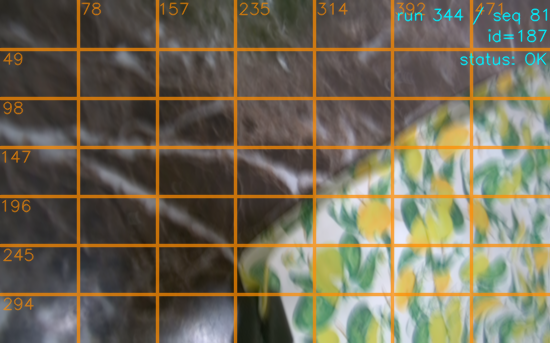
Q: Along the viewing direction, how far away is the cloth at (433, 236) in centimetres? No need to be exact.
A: I'd estimate 16 centimeters.
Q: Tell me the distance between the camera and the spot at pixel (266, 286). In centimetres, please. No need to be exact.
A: About 10 centimeters.
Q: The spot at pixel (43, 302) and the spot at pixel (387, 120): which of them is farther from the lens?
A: The spot at pixel (387, 120) is further away.
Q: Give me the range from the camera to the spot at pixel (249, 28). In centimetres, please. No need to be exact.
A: Maybe 11 centimeters.
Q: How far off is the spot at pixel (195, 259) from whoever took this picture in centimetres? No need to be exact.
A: Looks like 10 centimeters.
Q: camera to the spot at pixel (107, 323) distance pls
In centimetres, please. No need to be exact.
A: Looks like 9 centimeters.
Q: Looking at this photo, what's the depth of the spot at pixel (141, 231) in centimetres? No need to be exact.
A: Estimated at 9 centimeters.
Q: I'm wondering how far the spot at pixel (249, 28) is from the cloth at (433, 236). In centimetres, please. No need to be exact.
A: 17 centimeters
